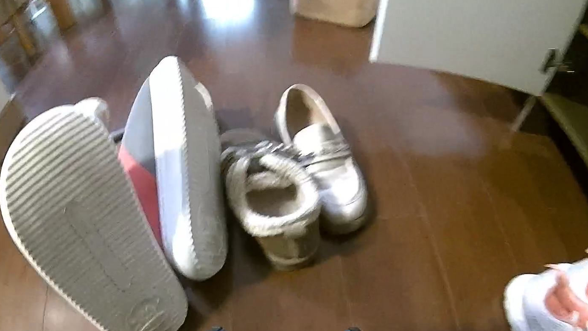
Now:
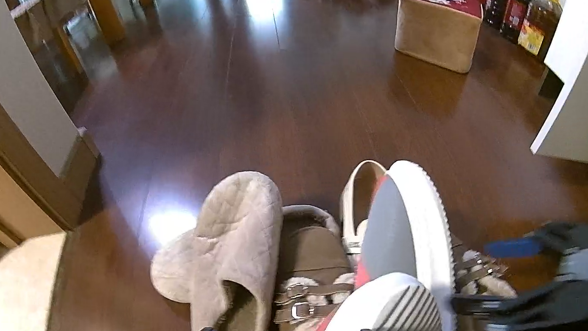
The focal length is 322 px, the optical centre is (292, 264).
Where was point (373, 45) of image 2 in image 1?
[274, 11]
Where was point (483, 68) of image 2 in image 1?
hidden
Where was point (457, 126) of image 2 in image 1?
[327, 68]
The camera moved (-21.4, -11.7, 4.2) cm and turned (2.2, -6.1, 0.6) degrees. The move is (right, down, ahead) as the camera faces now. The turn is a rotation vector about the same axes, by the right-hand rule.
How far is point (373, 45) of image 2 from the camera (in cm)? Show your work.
In image 1: (274, 11)
Lens distortion: too large to triangulate
Depth by eye ≈ 74.3 cm
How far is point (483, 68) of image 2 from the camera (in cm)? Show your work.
In image 1: hidden, so can't triangulate
Depth by eye ≈ 71.7 cm
